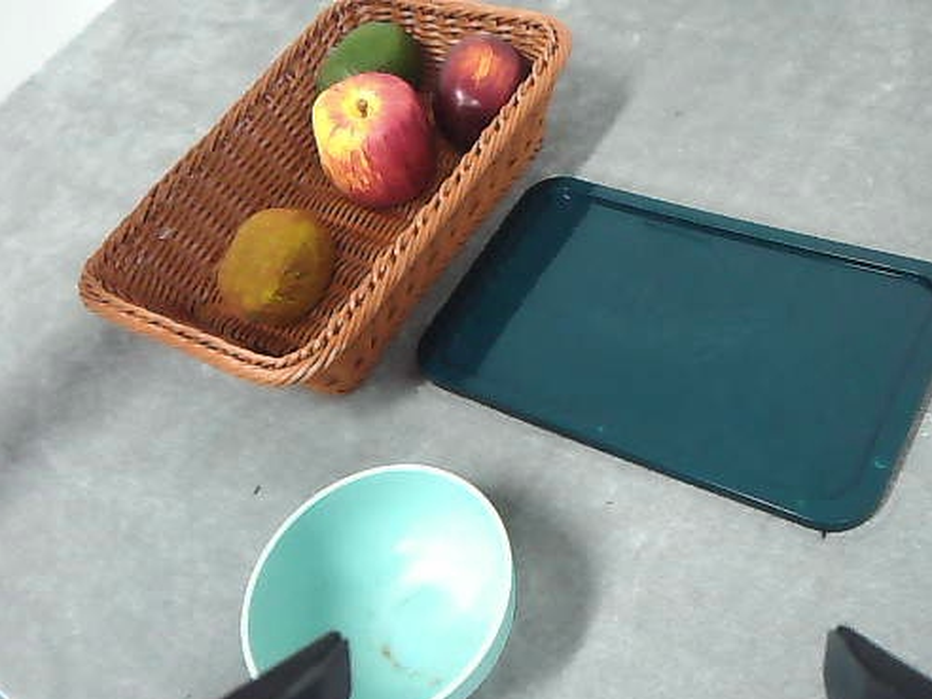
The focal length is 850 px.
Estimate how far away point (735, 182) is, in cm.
51.5
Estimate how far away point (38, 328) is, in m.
0.575
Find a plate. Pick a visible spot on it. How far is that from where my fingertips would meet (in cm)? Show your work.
Where the fingertips would meet: pixel (594, 657), depth: about 12.3 cm
Plate: pixel (696, 341), depth: about 45.7 cm
Ahead = object depth - fingertip depth = 45.7 - 12.3 = 33.4 cm
Right of the fingertips: about 5.7 cm
Down from the fingertips: about -8.9 cm
Total distance = sqrt(ahead^2 + right^2 + down^2) = sqrt(33.4^2 + 5.7^2 + (-8.9)^2) = 35.0 cm
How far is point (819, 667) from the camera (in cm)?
36.5
